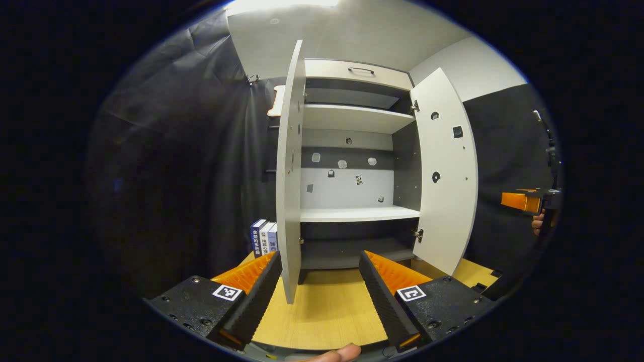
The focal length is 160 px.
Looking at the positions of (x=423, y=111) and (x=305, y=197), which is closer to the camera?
(x=423, y=111)

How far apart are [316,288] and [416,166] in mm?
676

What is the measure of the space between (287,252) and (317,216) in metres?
0.263

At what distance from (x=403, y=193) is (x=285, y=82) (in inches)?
43.70

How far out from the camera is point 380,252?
631 mm

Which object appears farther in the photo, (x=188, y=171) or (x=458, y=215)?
(x=188, y=171)

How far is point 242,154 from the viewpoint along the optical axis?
86.9 centimetres

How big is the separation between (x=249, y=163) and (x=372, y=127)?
72.4cm

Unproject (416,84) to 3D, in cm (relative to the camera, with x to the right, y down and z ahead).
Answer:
(41.7, -49.7, 48.0)

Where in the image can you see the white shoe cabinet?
[352, 213]

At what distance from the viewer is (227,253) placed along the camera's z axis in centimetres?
66.9

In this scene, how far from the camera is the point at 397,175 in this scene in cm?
75.6

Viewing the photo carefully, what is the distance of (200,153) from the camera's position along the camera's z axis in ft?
1.661

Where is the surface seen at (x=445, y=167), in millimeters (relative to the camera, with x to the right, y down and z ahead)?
(385, -59, 390)

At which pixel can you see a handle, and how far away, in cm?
[360,70], 49.7 cm

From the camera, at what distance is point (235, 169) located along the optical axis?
0.816 meters

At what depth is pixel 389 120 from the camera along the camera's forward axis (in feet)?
1.962

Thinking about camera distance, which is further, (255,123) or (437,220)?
(255,123)
